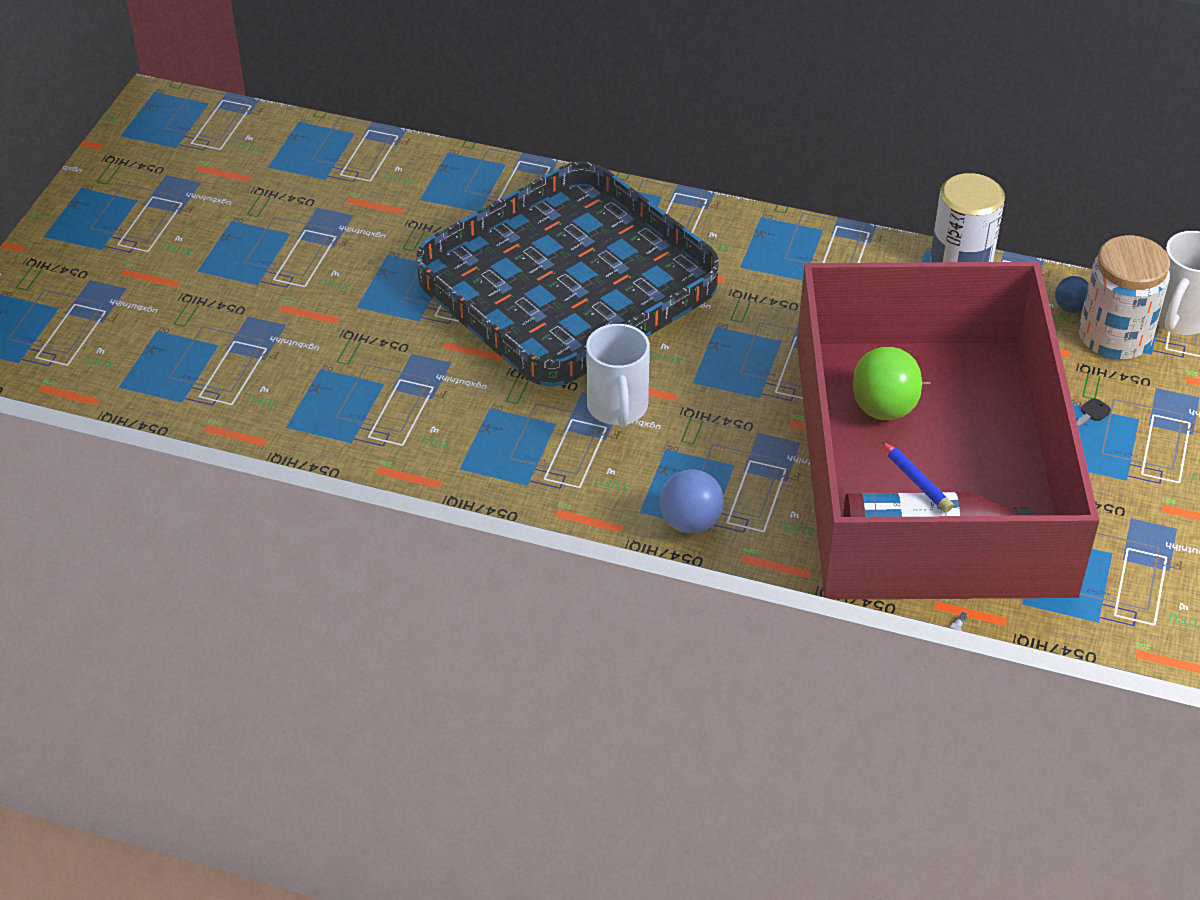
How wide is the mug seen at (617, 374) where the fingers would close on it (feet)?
0.2 ft.
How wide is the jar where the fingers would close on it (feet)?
0.3 ft.
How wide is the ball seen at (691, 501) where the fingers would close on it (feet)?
0.2 ft.
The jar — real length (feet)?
0.5 ft.
